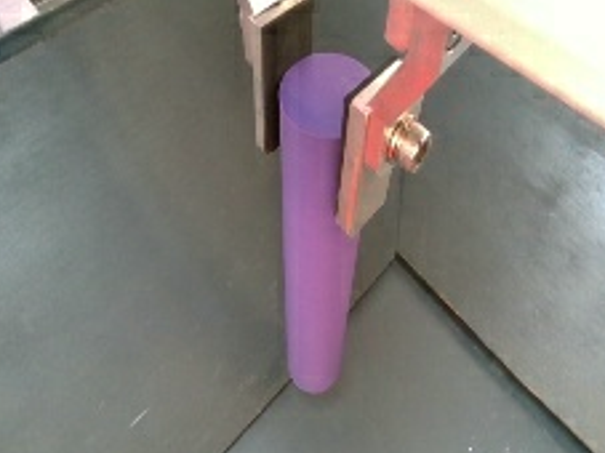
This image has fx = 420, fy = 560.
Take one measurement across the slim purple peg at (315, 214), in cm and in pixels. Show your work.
Actual span ≈ 15.5 cm
Edge pixels: (305, 389), (325, 54)
Apparent span = √((325 − 305)² + (389 − 54)²) = 336 px
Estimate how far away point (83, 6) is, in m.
0.221
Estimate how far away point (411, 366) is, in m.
0.304
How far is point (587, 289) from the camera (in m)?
0.266
